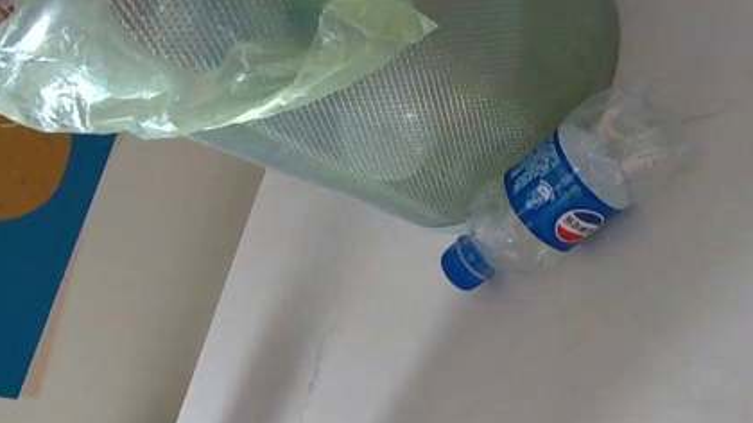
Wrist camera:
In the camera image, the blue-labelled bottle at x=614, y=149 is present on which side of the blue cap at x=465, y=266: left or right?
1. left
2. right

2

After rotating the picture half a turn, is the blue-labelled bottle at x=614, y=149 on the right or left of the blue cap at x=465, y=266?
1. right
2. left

2

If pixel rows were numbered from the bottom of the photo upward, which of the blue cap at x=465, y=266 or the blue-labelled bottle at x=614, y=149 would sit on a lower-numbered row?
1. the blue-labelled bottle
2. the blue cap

2

